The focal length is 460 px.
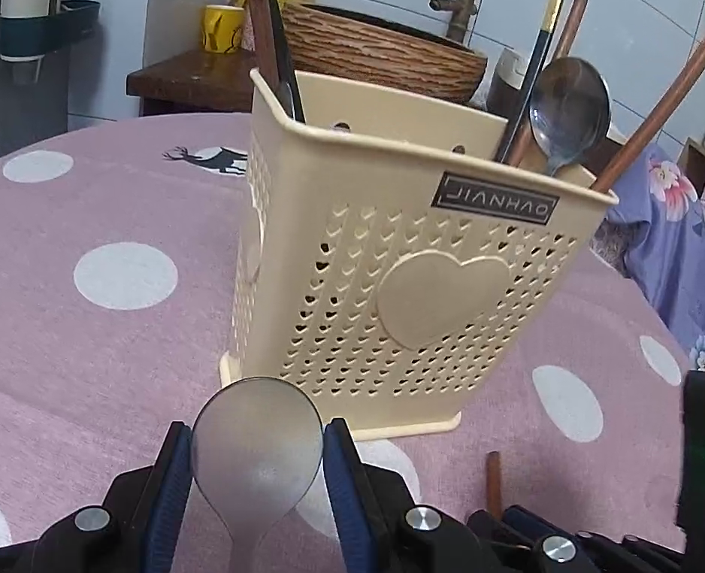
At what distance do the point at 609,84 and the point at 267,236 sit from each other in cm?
121.9

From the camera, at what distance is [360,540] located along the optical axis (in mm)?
76

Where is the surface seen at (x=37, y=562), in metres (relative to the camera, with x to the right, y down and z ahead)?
(-0.048, 0.044, 0.051)

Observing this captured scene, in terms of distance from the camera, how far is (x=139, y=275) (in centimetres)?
27.5

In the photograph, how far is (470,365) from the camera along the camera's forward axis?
0.713 ft

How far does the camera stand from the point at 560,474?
248 mm

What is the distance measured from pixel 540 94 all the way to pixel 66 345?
274mm

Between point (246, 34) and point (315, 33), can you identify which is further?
point (246, 34)

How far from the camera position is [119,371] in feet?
0.704

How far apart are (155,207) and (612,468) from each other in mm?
396

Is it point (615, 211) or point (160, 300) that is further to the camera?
point (615, 211)

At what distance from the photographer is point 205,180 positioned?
1.303 ft

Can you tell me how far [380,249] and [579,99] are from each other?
0.119 metres

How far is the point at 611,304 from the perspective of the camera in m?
0.443

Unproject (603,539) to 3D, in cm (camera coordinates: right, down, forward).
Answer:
(12.3, 11.0, 16.7)

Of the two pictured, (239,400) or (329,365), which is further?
(329,365)

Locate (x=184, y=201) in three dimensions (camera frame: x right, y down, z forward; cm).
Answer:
(-13.6, -7.2, 35.8)

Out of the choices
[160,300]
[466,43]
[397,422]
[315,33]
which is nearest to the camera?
[397,422]

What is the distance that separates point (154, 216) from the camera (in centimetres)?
33.2

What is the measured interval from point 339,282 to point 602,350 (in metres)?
0.323

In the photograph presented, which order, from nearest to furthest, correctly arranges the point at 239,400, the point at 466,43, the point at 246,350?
the point at 239,400 → the point at 246,350 → the point at 466,43

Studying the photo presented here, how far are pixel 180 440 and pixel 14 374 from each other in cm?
15.5

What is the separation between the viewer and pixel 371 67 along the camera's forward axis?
25.74 inches
